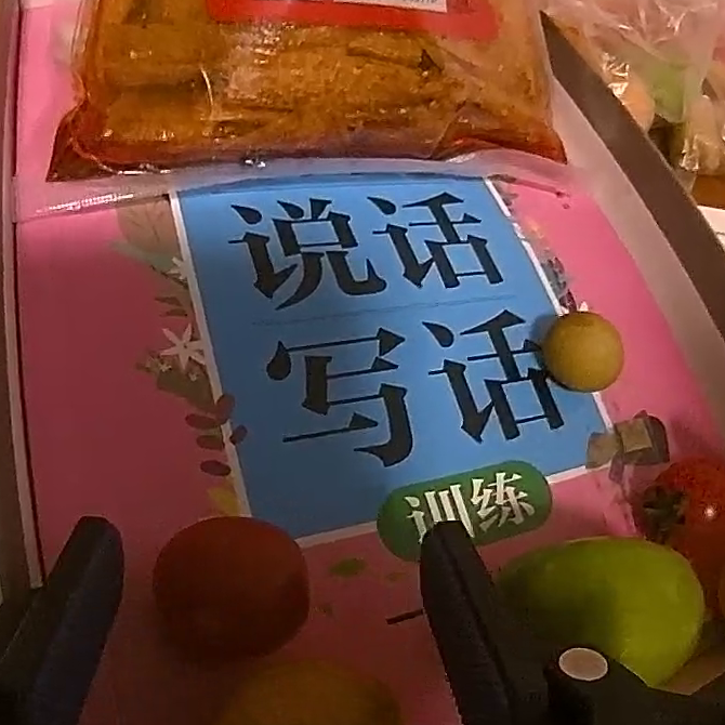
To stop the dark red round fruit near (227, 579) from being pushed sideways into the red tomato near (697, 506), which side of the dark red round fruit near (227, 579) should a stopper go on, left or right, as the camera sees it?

right

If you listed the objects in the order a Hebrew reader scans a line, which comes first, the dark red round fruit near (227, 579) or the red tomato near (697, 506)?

the red tomato

